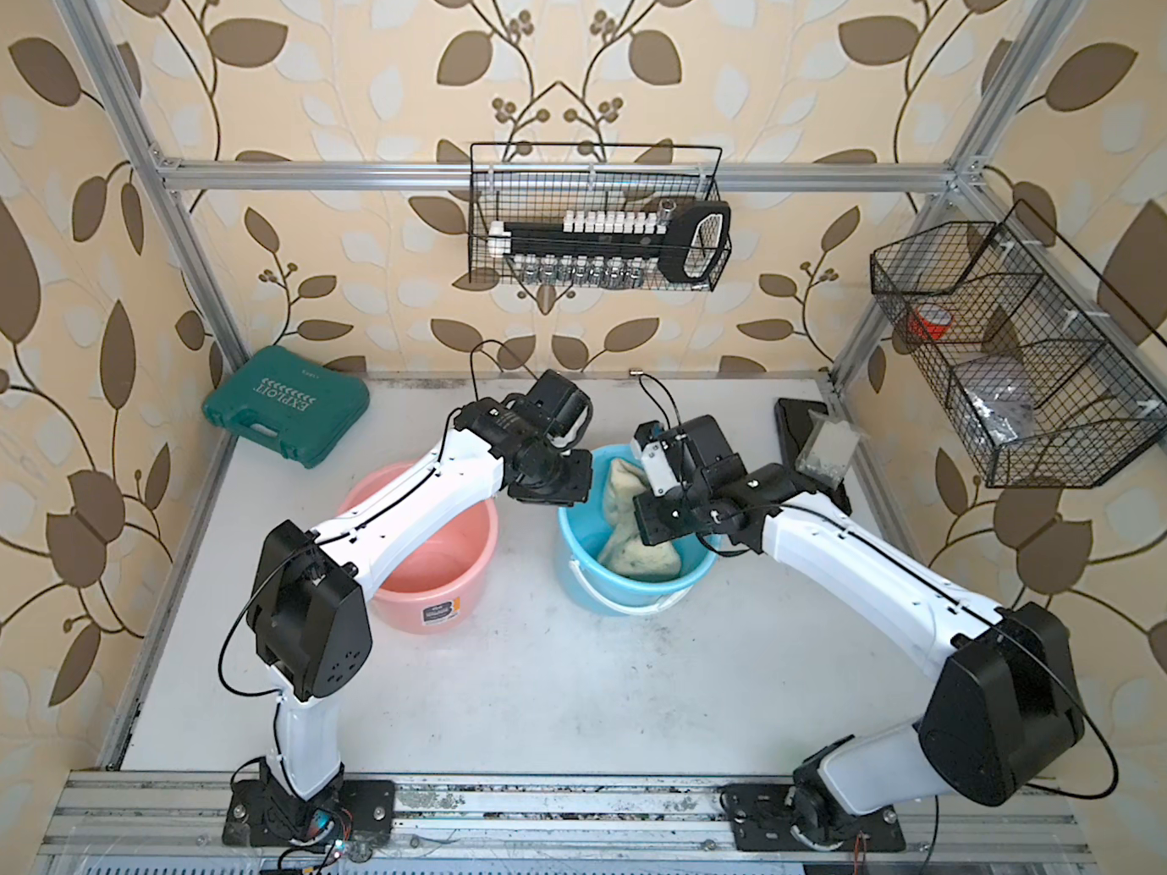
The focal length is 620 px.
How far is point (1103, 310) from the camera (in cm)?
71.9
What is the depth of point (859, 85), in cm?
84.8
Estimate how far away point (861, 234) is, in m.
1.021
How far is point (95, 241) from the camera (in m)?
0.821
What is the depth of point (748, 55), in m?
0.824
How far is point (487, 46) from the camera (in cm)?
81.8
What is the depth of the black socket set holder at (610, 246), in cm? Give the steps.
Edges: (610, 210), (610, 282)
Real size ≈ 10.1 cm
Apparent size = 282 − 210 = 72 px
Depth = focal length × real size / apparent size = 620 × 10.1 / 72 = 87.0 cm
